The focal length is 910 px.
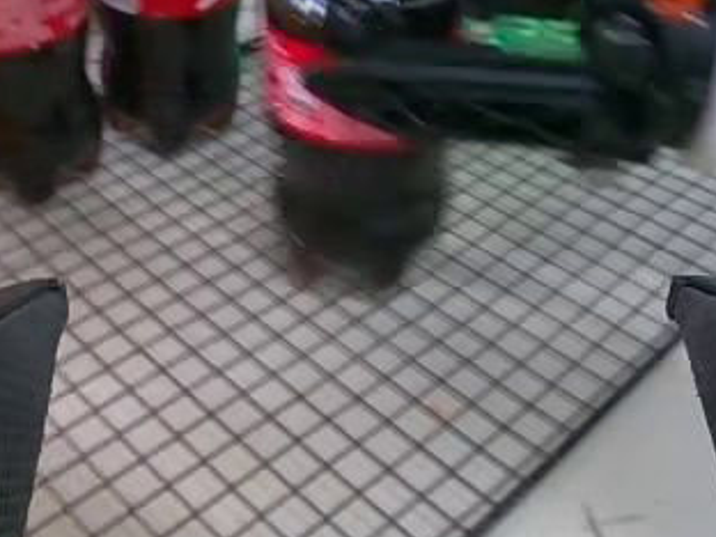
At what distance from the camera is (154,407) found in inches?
10.87

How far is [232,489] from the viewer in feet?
0.838

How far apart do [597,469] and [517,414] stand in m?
0.028

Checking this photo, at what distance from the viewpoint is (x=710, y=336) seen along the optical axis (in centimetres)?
9.9

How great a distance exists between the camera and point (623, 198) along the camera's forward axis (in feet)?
1.226

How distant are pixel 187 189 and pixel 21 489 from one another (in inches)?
11.17

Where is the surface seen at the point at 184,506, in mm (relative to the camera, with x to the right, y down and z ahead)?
(-48, 65, 251)

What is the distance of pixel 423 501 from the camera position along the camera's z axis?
0.842 feet

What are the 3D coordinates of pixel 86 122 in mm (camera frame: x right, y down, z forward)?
(-105, -56, 340)

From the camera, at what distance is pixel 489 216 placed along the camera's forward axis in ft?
1.179

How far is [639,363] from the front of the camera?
301 mm

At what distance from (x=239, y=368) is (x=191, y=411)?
0.074 ft

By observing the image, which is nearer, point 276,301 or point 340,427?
point 340,427

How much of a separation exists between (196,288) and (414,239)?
78mm

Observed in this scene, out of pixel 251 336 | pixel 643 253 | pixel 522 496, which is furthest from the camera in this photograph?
pixel 643 253

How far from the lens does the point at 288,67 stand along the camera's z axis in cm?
26.8

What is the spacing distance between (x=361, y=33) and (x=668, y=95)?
0.083 m

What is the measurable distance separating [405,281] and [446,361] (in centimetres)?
4.1

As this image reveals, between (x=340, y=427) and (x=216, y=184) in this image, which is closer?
(x=340, y=427)

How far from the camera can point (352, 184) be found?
288 millimetres

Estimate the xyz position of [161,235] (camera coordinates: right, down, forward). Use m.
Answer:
(-0.074, -0.013, 0.339)

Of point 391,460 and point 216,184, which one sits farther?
point 216,184

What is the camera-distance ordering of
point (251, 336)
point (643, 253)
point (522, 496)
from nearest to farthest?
point (522, 496) < point (251, 336) < point (643, 253)
